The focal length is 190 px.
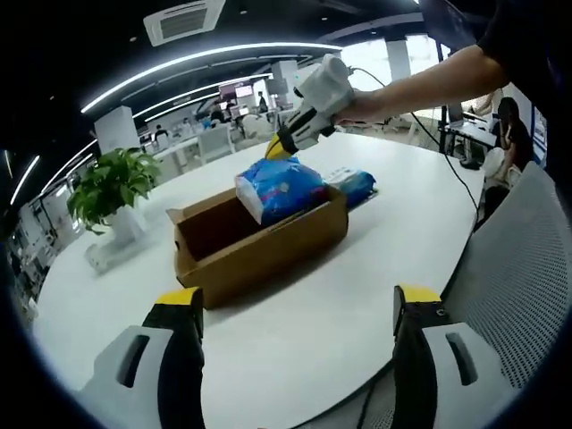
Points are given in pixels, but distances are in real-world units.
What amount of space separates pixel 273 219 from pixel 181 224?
188 millimetres

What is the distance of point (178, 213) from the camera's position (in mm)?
396

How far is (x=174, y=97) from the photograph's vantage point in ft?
14.424

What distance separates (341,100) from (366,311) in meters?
0.286

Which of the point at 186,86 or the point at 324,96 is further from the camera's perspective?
the point at 186,86

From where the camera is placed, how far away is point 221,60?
3.726 m

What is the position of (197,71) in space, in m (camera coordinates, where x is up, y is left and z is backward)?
(3.874, 2.712, -3.806)

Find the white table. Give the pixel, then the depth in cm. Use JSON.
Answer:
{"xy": [295, 330], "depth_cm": 21.3}

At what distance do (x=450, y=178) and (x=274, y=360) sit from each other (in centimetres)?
64.8

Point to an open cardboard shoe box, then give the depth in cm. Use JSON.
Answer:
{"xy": [268, 246], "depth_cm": 26.0}

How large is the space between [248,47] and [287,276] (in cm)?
530.9

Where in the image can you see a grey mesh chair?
(505,295)

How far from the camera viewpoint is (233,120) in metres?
2.737

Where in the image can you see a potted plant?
(111, 179)

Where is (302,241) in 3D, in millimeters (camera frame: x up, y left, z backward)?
(-52, -14, -291)

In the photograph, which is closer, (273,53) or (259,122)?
(259,122)

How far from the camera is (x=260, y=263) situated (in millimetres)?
265

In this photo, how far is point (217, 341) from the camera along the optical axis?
0.204 meters

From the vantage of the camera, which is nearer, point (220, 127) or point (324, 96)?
point (324, 96)

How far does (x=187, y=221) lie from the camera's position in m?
0.328

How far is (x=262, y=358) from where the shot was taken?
18.1 cm
